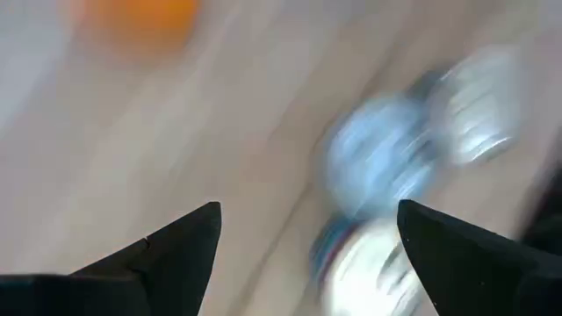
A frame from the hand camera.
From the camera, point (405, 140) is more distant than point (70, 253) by four centimetres.
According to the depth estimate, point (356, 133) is twenty-one centimetres from the camera.
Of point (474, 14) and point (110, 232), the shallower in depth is point (110, 232).
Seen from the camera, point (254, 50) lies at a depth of twenty-two centimetres.
